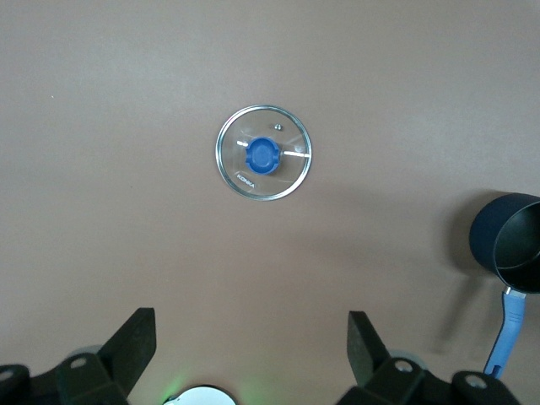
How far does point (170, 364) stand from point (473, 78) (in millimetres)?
808

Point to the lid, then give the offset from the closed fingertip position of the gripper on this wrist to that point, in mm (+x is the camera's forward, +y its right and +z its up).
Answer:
[265,152], offset (371, -2, 150)

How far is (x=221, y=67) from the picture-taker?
1.852 ft

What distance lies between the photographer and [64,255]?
64.2 centimetres

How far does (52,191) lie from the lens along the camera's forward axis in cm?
61.6

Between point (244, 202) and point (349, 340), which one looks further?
point (244, 202)

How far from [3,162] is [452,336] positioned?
942 millimetres

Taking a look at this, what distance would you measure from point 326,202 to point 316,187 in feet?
0.11

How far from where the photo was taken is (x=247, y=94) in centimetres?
57.3

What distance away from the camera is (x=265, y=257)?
637 mm

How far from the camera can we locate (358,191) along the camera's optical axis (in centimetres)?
60.7

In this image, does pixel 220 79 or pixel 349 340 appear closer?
pixel 349 340

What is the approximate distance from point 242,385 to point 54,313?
1.379ft

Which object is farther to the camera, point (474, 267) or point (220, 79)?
point (474, 267)

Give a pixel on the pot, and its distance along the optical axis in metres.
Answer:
(509, 253), 0.608 metres

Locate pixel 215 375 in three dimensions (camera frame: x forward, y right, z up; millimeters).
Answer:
(695, -122, -361)

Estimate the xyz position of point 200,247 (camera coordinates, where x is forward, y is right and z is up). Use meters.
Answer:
(0.635, -0.140, -0.080)

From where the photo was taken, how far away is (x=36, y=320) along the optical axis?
67.2cm

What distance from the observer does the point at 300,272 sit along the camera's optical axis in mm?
643
